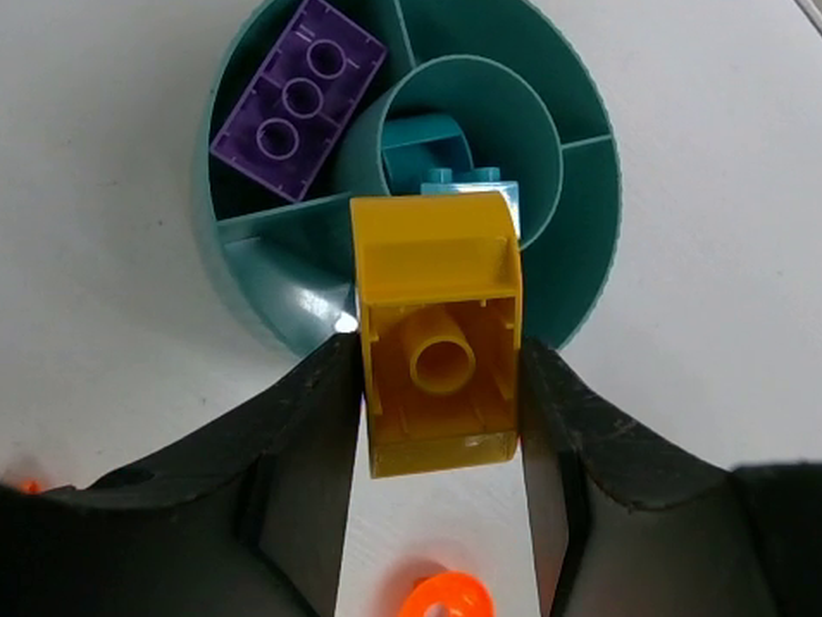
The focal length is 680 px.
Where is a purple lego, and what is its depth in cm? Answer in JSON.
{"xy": [295, 107], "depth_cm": 21.9}
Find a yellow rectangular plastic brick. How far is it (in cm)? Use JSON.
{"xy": [436, 257], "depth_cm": 13.4}
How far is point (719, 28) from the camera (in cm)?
41.9
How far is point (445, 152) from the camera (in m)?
0.23
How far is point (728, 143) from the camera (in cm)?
41.7
